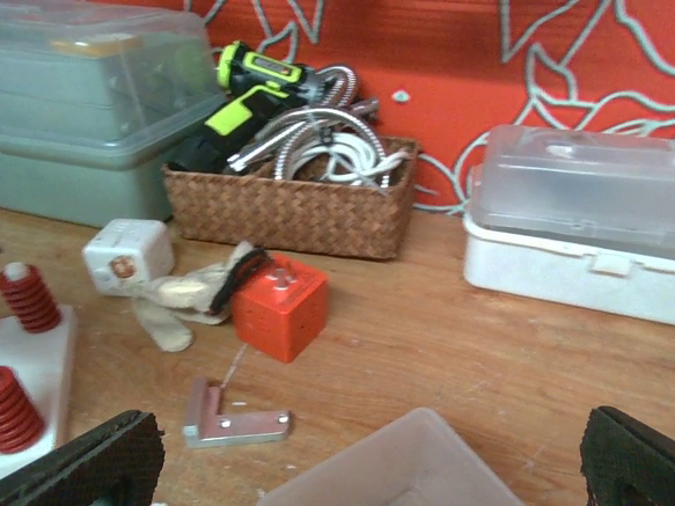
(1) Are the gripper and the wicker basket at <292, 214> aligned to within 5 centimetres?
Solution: no
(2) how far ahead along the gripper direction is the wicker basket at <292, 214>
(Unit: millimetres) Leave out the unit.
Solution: 375
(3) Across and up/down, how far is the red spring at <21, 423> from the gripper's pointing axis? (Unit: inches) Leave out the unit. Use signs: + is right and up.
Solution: (-8.7, -5.4)
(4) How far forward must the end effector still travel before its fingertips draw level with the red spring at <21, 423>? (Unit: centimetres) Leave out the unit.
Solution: 13.3
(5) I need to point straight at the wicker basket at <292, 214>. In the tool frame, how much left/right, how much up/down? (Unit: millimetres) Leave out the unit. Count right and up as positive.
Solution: (-85, -82)
